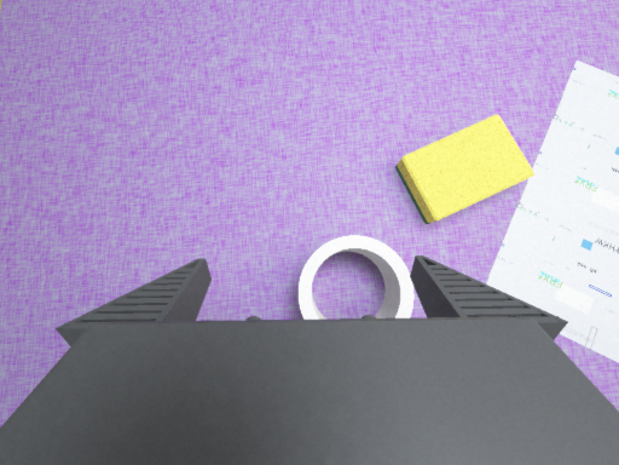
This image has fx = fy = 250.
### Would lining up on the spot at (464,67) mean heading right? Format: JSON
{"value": true}

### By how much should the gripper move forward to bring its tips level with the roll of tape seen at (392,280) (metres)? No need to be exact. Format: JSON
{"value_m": 0.07}

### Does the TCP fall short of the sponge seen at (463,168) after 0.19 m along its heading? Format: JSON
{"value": false}

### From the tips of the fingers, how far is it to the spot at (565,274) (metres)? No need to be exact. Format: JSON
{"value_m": 0.29}

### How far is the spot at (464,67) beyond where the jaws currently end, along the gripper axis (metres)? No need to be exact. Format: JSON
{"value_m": 0.25}

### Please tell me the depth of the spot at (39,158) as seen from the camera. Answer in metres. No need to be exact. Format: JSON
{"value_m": 0.29}

